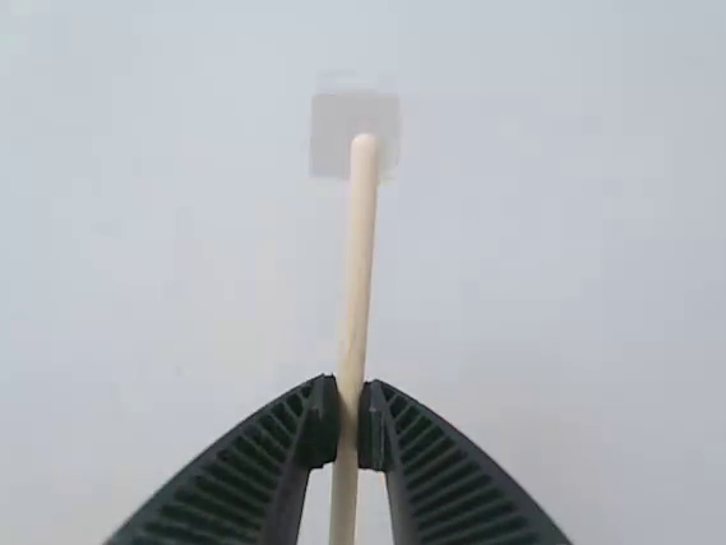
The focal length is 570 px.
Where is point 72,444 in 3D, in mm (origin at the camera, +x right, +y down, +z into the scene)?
(-227, 135, 460)

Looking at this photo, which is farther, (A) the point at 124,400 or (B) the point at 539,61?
(A) the point at 124,400

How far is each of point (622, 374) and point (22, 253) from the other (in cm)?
44.2

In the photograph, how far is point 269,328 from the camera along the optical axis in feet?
1.391

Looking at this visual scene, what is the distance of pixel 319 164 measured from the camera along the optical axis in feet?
1.281

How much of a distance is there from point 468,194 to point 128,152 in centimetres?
23.0

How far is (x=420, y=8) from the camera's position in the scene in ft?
1.195

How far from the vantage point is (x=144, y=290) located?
0.421 m

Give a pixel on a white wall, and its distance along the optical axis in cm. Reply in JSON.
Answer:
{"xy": [607, 229], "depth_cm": 39.4}

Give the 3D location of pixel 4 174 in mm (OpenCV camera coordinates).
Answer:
(-242, -66, 402)

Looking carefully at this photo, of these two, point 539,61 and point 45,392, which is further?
point 45,392

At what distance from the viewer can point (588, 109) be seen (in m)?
0.374

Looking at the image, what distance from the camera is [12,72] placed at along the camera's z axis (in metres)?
0.384

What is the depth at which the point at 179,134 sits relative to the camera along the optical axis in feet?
1.277

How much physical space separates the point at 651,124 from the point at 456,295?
0.564 feet

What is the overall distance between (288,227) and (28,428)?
0.862 feet

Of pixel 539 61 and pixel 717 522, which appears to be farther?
pixel 717 522

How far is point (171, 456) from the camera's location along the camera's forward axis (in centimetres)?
45.8
